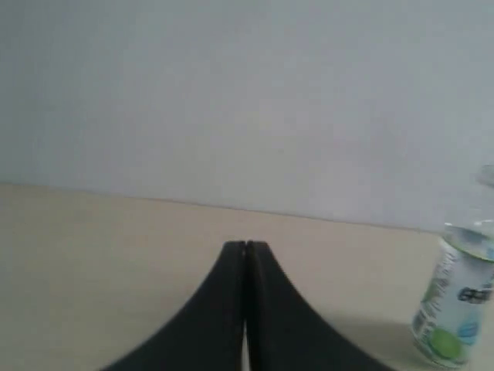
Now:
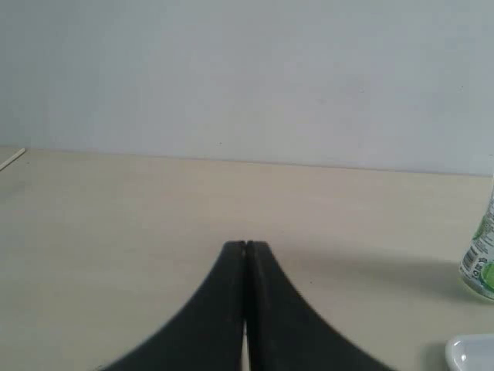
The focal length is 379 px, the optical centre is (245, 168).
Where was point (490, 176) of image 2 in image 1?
[437, 233]
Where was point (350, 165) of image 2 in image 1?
[307, 217]
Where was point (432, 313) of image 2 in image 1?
out of view
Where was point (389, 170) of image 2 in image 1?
[344, 223]
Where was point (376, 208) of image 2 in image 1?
[330, 263]
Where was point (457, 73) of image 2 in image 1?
[406, 135]
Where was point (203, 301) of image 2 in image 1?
on the gripper
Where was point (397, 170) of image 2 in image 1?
[351, 224]
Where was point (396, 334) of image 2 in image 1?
out of view
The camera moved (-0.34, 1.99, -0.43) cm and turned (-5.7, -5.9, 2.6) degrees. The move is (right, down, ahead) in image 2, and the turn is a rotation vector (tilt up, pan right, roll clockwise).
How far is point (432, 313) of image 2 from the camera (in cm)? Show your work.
In image 1: out of view, so can't triangulate
Depth ≈ 39.9 cm
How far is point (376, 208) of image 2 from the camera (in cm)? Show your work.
In image 1: (330, 263)
Lens distortion: small
Corrected for the turn = (330, 263) rotated by (5.7, 5.9, -2.6) degrees = (373, 221)
Disparity in y = 221 - 208 = 13 px
Pixels from centre = 221 - 168 = 53 px
Depth = (focal length · move down - pixels from centre · move ahead) / disparity = (379 · 1.99 - 53 · (-0.43)) / 13 = (754.21 - (-22.79)) / 13 = 777 / 13 = 59.8 cm
